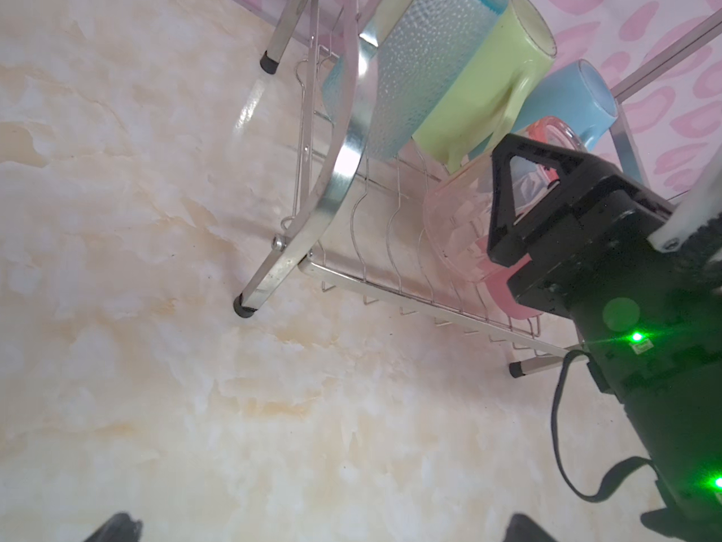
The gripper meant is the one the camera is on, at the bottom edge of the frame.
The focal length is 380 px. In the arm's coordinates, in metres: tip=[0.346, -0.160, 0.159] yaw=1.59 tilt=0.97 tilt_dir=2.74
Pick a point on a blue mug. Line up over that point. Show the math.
Blue mug: pixel (573, 95)
Going straight down, the gripper lands at: (175, 511)
Gap right in the image ≈ 0.246 m
Gap up in the image ≈ 0.288 m
Image right, in the arm's axes = (cos(yaw), sin(yaw)) = (cos(1.59), sin(1.59)) = (-0.019, 1.000)
Image up, in the arm's axes = (-sin(yaw), cos(yaw)) = (-1.000, -0.019)
Move = gap right * image right + gap up * image up = 0.246 * (-0.019, 1.000) + 0.288 * (-1.000, -0.019) = (-0.293, 0.241) m
Goal = tip + move = (0.346, -0.160) + (-0.293, 0.241) = (0.053, 0.081) m
Distance to move = sqrt((-0.293)^2 + 0.241^2) = 0.379 m
Lined up before moving (within 0.02 m)? 0.379 >= 0.02, so no
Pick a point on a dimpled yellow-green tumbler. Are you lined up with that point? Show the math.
Dimpled yellow-green tumbler: pixel (475, 113)
Going straight down, the gripper lands at: (175, 511)
Gap right in the image ≈ 0.175 m
Gap up in the image ≈ 0.272 m
Image right, in the arm's axes = (cos(yaw), sin(yaw)) = (cos(1.59), sin(1.59)) = (-0.019, 1.000)
Image up, in the arm's axes = (-sin(yaw), cos(yaw)) = (-1.000, -0.019)
Move = gap right * image right + gap up * image up = 0.175 * (-0.019, 1.000) + 0.272 * (-1.000, -0.019) = (-0.275, 0.170) m
Goal = tip + move = (0.346, -0.160) + (-0.275, 0.170) = (0.071, 0.010) m
Distance to move = sqrt((-0.275)^2 + 0.170^2) = 0.323 m
Lined up (within 0.02 m)? 0.323 >= 0.02, so no
